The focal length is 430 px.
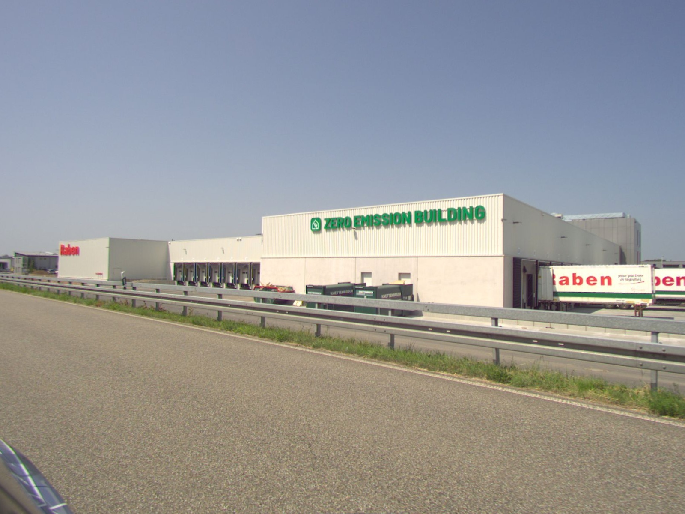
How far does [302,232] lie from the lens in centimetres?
4037

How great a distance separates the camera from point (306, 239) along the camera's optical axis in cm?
3997

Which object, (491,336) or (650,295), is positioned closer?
(491,336)

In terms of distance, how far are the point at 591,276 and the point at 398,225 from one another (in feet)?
47.6

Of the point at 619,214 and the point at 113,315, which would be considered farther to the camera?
the point at 619,214

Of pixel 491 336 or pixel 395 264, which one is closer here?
pixel 491 336

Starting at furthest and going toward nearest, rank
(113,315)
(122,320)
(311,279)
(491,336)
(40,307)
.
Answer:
1. (311,279)
2. (491,336)
3. (40,307)
4. (113,315)
5. (122,320)

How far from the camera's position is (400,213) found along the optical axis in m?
33.4

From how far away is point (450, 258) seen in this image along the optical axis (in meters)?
30.4

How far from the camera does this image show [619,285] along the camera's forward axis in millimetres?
28875

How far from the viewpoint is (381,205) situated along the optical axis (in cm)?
3458

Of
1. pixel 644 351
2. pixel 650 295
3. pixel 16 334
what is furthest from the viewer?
pixel 650 295

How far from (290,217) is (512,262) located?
21.3 meters

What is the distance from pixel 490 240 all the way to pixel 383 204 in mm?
9376

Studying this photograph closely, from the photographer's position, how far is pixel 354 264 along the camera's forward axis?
36064 mm

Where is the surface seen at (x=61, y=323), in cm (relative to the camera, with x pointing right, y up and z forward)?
(-728, -167, 1143)

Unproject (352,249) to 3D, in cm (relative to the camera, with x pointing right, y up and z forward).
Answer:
(86, 66, 3645)

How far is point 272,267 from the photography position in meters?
42.7

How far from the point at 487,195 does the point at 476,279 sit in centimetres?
563

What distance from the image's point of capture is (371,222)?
3512 centimetres

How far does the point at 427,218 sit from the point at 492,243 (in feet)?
17.7

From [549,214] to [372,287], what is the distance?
774 inches

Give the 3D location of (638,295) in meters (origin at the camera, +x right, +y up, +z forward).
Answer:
(20.12, -2.53, 28.12)
